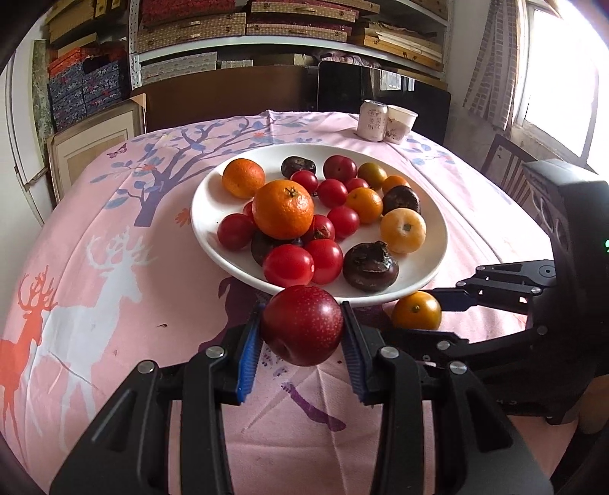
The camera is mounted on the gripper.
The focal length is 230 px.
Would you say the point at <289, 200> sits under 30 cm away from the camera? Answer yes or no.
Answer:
Yes.
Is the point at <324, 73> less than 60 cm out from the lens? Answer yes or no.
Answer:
No.
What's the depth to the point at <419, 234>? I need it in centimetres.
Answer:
It's roughly 19 cm from the lens.
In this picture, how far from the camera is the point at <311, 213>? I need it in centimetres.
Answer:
I'd say 17 cm.
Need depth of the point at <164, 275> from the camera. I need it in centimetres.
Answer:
That's 18 cm.
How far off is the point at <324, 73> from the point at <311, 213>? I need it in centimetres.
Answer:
Looks like 112 cm.
